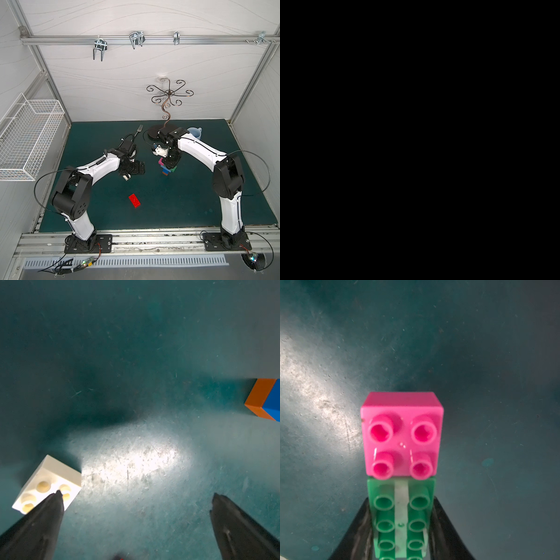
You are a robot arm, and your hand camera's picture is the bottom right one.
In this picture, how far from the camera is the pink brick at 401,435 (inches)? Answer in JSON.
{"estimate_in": 2.7}

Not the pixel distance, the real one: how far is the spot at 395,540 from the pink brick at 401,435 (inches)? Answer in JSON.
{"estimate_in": 2.3}

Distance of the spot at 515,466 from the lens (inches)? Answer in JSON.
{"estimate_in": 8.7}

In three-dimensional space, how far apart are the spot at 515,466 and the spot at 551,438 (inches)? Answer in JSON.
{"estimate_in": 1.9}

